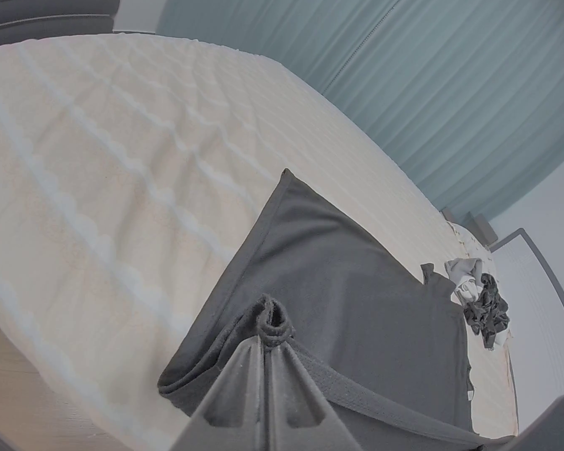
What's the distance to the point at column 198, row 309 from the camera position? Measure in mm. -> It's 149 millimeters away.
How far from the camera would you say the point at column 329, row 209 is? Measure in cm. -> The depth is 34.5 centimeters.
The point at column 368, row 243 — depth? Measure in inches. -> The depth is 14.3 inches.
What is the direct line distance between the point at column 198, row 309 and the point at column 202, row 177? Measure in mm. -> They're about 144 millimeters apart.
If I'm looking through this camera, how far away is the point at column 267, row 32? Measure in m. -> Roughly 1.271 meters.
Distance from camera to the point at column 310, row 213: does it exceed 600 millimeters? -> No.
